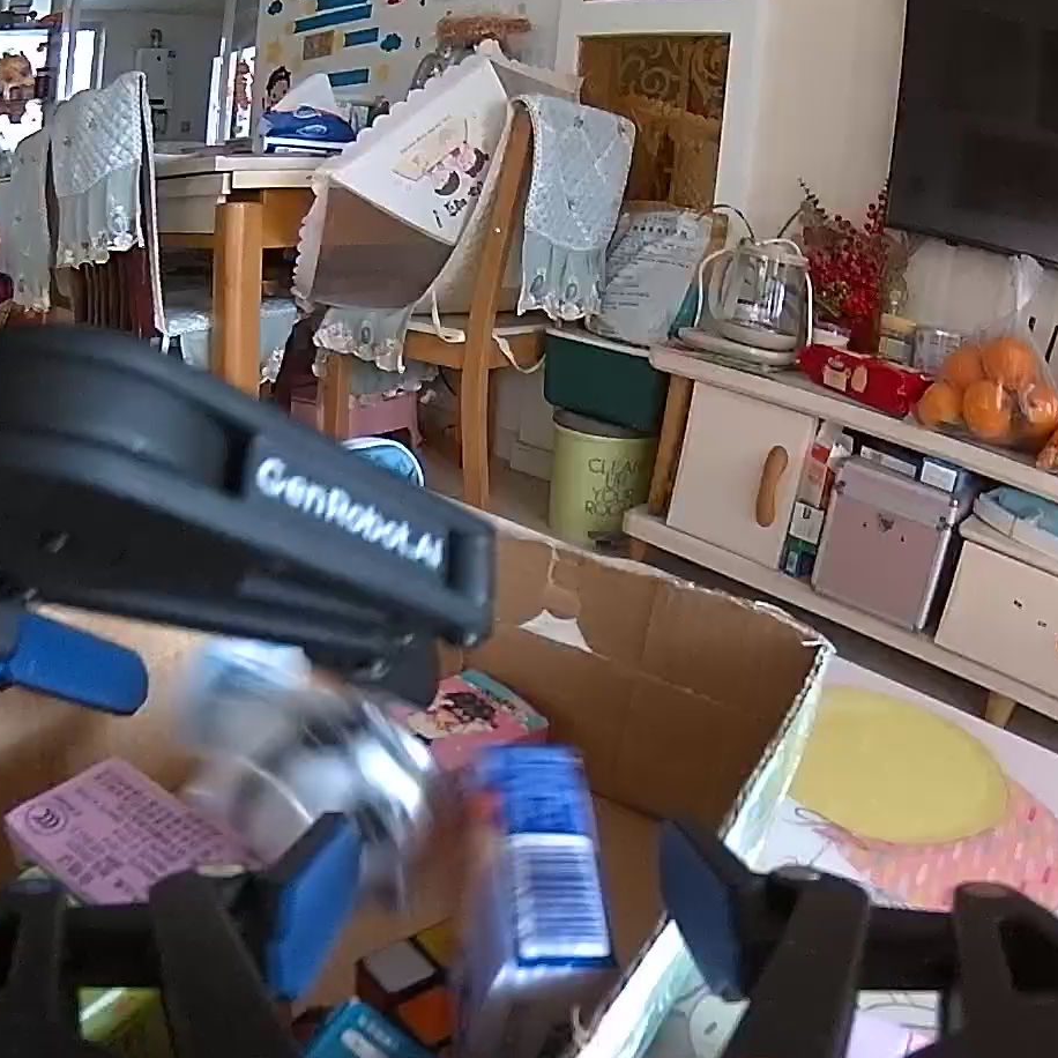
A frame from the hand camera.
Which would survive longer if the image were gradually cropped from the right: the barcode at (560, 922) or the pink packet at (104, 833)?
The pink packet
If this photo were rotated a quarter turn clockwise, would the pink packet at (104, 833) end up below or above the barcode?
Above
